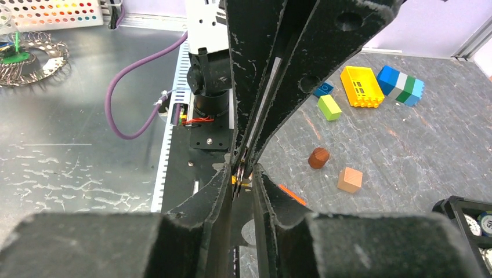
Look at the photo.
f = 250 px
<question>Tell me the width of the wooden cube at <350, 179> in the real world. Give it in m. Reply in plain English.</question>
<answer>Looks like 0.038 m.</answer>
<question>Say how far the wooden cube at <350, 179> is from the brown cylinder at <318, 157>. Give it in m. Reply in plain English.</question>
<answer>Roughly 0.063 m.</answer>
